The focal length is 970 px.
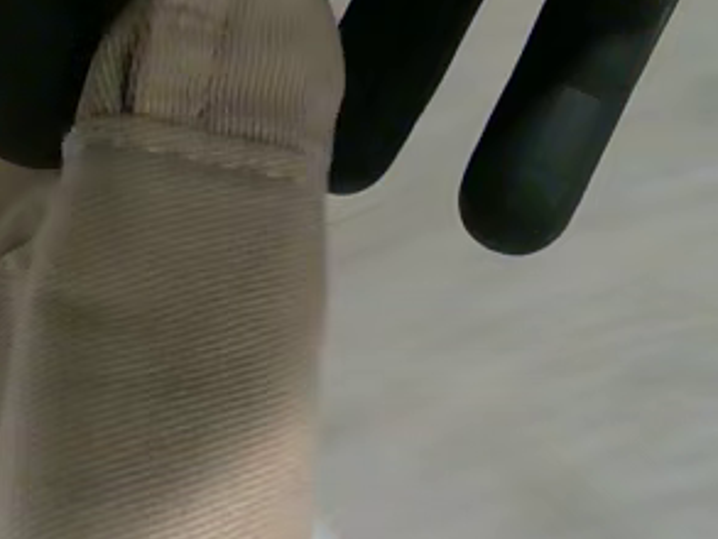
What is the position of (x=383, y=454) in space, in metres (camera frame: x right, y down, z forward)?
(0.015, 0.125, 0.672)

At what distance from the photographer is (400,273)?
2.164 ft

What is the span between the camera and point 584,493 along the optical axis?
63.5 cm

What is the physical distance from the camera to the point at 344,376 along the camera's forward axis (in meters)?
0.68

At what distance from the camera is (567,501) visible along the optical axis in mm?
638

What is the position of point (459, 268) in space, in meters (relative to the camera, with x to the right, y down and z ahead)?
(0.064, -0.001, 0.648)

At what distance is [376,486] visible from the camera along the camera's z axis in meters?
0.68

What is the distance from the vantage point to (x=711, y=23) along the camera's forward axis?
59.5 centimetres

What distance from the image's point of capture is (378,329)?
2.187ft

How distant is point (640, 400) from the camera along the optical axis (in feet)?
2.04

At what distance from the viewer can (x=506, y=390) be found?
2.116 feet

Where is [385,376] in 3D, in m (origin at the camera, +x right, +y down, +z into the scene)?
(0.016, 0.072, 0.667)

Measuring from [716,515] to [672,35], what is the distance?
287 millimetres
